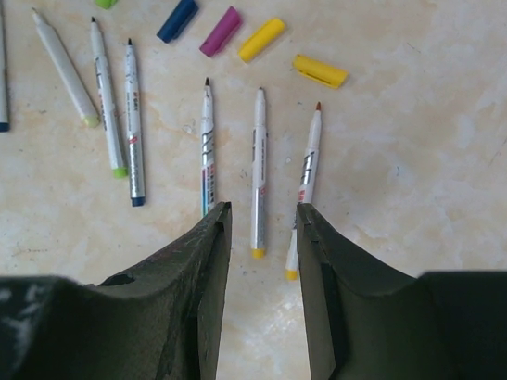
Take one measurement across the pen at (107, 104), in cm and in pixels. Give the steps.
True size ≈ 13.3 cm
Edge pixels: (92, 18), (120, 177)
Size in the image = sqrt((120 - 92)^2 + (177 - 18)^2) = 161 px
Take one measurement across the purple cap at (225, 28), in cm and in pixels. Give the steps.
True size ≈ 4.1 cm
Edge pixels: (206, 55), (238, 12)
Size in the image = sqrt((238 - 206)^2 + (55 - 12)^2) = 54 px
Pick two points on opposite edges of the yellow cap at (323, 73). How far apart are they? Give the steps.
True size ≈ 4.0 cm
Edge pixels: (294, 62), (343, 81)
Size in the image = sqrt((343 - 294)^2 + (81 - 62)^2) = 53 px
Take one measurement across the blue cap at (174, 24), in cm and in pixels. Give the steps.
True size ≈ 3.9 cm
Edge pixels: (163, 40), (193, 0)
Size in the image = sqrt((193 - 163)^2 + (40 - 0)^2) = 50 px
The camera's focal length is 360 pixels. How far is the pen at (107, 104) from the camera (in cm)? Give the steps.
Distance from the camera = focal length * true size / size in the image = 360 * 13.3 / 161 = 29.7 cm
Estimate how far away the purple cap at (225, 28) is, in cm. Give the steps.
Distance from the camera = focal length * true size / size in the image = 360 * 4.1 / 54 = 27.3 cm
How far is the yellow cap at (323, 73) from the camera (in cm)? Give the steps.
Distance from the camera = focal length * true size / size in the image = 360 * 4.0 / 53 = 27.2 cm
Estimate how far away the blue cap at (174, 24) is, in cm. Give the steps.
Distance from the camera = focal length * true size / size in the image = 360 * 3.9 / 50 = 28.1 cm
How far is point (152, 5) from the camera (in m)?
0.296
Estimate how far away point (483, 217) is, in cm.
26.8
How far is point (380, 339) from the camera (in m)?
0.052
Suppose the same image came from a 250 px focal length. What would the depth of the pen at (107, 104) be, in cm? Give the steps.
Distance from the camera = focal length * true size / size in the image = 250 * 13.3 / 161 = 20.7 cm
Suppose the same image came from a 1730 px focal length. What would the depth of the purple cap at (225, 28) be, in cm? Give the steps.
Distance from the camera = focal length * true size / size in the image = 1730 * 4.1 / 54 = 131.4 cm
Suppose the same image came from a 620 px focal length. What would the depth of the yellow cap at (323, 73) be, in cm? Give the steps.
Distance from the camera = focal length * true size / size in the image = 620 * 4.0 / 53 = 46.8 cm
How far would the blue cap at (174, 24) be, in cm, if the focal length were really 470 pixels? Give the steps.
Distance from the camera = focal length * true size / size in the image = 470 * 3.9 / 50 = 36.7 cm
